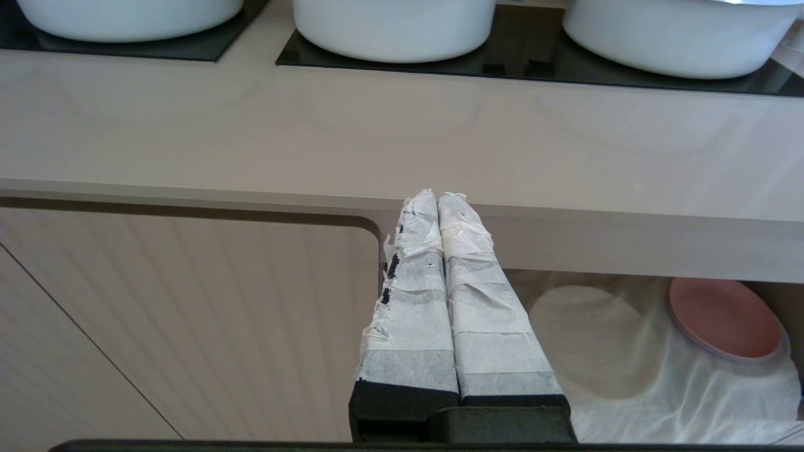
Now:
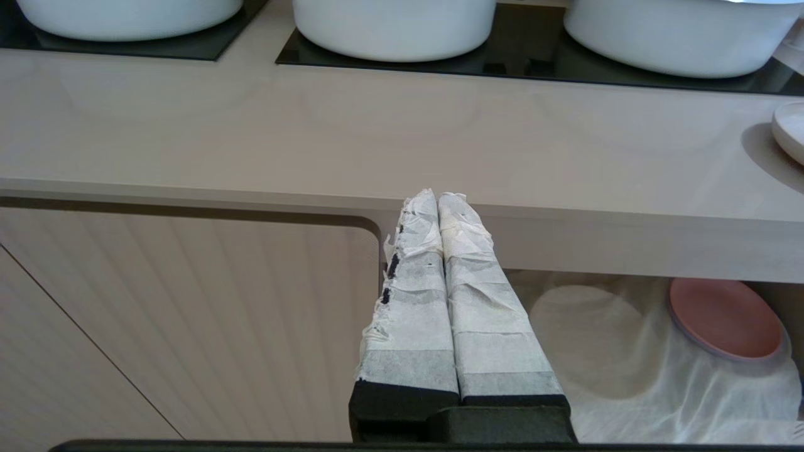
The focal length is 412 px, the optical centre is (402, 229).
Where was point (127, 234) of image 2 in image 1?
[128, 234]
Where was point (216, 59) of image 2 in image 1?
[216, 60]
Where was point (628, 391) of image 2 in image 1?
[628, 391]
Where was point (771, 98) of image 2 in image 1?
[770, 98]
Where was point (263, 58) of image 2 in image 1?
[263, 58]
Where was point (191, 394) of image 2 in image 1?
[191, 395]
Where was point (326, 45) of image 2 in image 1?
[327, 46]
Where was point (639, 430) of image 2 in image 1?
[639, 430]
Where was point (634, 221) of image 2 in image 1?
[633, 221]
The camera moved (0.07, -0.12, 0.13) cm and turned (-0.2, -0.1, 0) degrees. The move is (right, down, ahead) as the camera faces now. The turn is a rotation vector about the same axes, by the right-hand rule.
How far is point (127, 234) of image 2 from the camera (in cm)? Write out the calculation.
Same point in image 1: (128, 234)
Lens distortion: small
Corrected for the turn = (128, 234) rotated by (0.2, 0.1, 0) degrees = (129, 233)
Parallax in x = 129 - 127 = 2 px, too small to triangulate
Depth by eye ≈ 42.9 cm
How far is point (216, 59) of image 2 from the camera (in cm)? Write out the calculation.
Same point in image 1: (216, 60)
Lens distortion: small
Corrected for the turn = (216, 60) rotated by (0.2, 0.1, 0) degrees = (217, 58)
Parallax in x = 217 - 216 = 1 px, too small to triangulate
Depth by eye ≈ 58.9 cm
